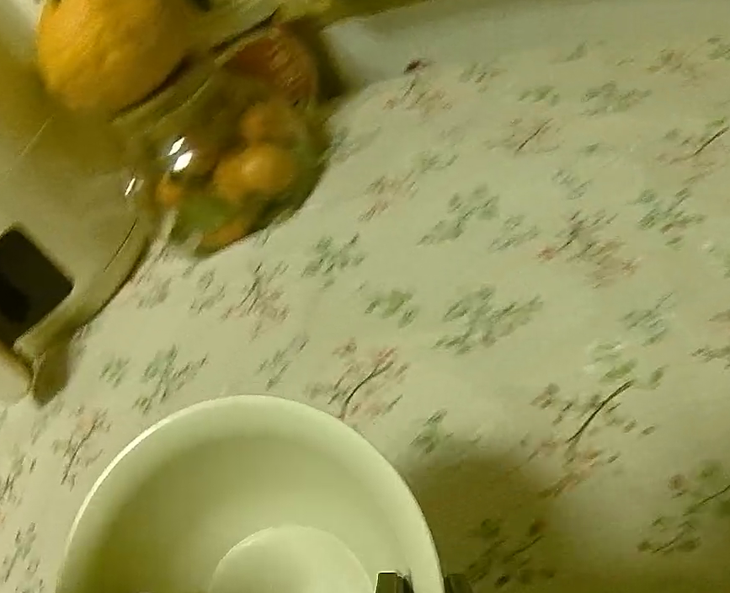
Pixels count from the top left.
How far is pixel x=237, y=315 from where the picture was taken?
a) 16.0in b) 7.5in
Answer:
a) 16.0in
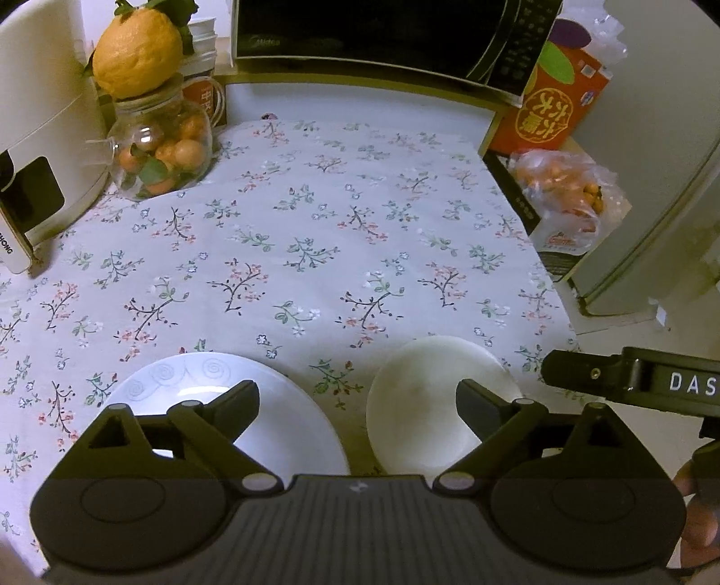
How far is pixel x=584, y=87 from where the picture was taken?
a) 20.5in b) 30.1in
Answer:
a) 20.5in
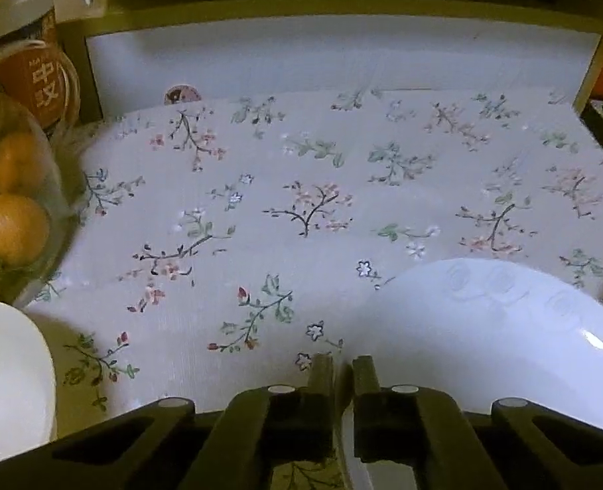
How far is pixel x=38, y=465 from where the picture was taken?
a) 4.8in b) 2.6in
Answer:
b) 2.6in
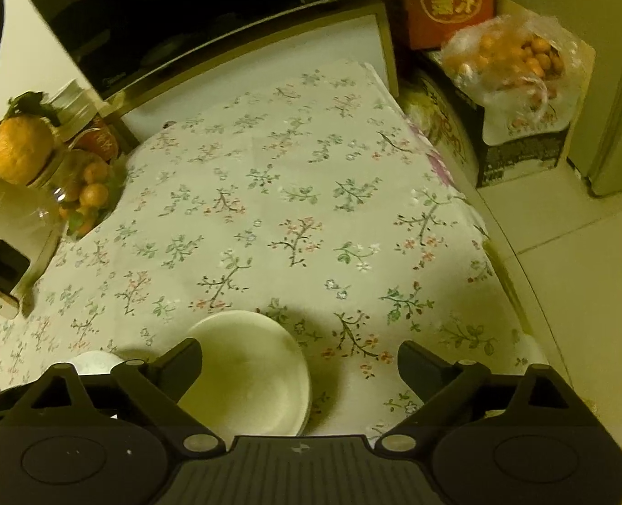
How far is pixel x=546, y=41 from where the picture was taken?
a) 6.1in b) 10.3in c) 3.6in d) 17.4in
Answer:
d) 17.4in
